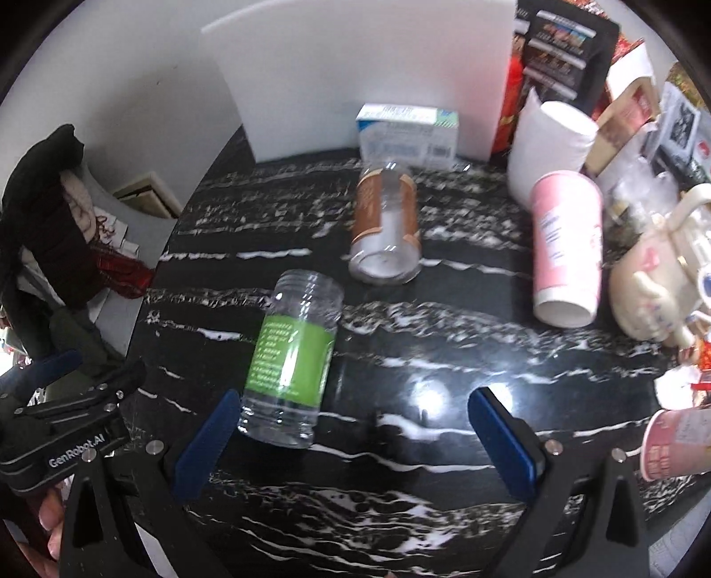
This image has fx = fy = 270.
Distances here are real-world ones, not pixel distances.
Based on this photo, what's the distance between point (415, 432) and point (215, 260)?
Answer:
29.3 centimetres.
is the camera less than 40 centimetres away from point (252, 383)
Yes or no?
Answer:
Yes.
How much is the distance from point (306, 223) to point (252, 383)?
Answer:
19.8 centimetres.
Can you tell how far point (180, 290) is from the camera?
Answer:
29.9 centimetres.
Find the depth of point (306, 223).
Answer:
30.7 centimetres.
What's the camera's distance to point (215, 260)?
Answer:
30.7 centimetres.
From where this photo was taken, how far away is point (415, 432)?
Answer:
20.4 centimetres.
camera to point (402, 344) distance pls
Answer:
23.6 centimetres.
